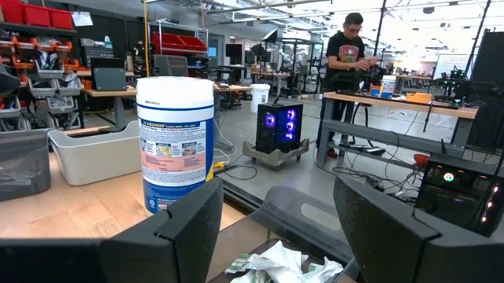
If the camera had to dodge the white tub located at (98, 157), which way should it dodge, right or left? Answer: right
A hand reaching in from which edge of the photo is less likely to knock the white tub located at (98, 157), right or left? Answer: right
